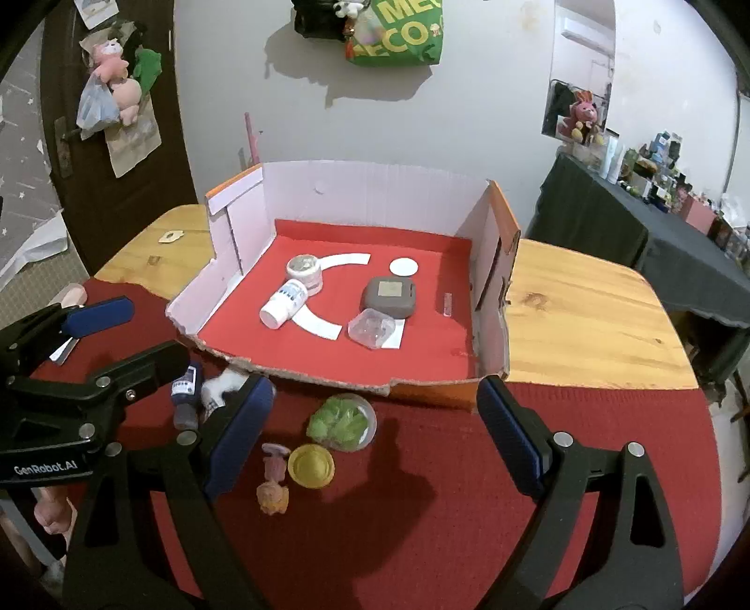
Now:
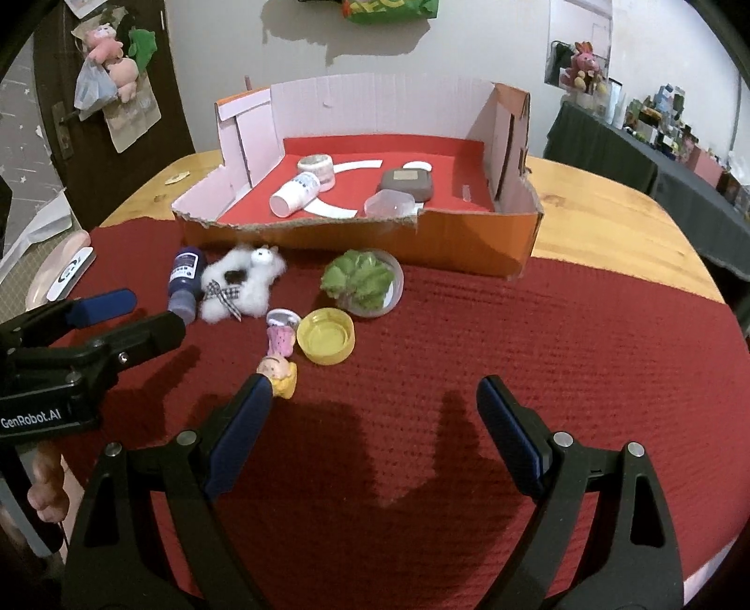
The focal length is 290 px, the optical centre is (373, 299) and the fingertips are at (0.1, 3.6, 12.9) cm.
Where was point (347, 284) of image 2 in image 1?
[328, 434]
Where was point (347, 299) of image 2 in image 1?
[328, 442]
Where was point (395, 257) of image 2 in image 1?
[371, 401]
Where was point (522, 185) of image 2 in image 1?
[498, 323]
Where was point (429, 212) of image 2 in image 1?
[399, 384]
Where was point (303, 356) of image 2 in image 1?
[293, 480]
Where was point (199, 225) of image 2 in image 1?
[195, 344]
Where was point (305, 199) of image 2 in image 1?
[293, 311]
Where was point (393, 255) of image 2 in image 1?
[368, 402]
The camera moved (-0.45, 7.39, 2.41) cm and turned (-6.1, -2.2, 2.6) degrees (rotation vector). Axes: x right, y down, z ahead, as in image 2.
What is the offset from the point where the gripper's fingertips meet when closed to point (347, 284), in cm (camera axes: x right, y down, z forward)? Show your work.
Same point in image 1: (328, 434)
Lens distortion: too large to triangulate
Estimated depth ≈ 14.7 cm
Right of the camera = (x − centre x) × depth / focal length = (347 − 373) × 14.7 / 290 = -1.3 cm
Down from the camera = (y − centre y) × depth / focal length = (284 − 299) × 14.7 / 290 = -0.8 cm
From the fingertips = (right, down, depth) − fingertips = (-1.3, -0.8, 14.7) − (0.1, 3.6, 12.9) = (-1.4, -4.4, 1.8) cm
Between the fingers? no
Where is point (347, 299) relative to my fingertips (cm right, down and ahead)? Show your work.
Same point in image 1: (328, 442)
Lens distortion: too large to triangulate
Estimated depth ≈ 15.1 cm
Right of the camera = (x − centre x) × depth / focal length = (347 − 373) × 15.1 / 290 = -1.4 cm
Down from the camera = (y − centre y) × depth / focal length = (299 − 299) × 15.1 / 290 = 0.0 cm
From the fingertips = (right, down, depth) − fingertips = (-1.4, 0.0, 15.1) − (0.1, 3.6, 12.9) = (-1.5, -3.6, 2.2) cm
Between the fingers? no
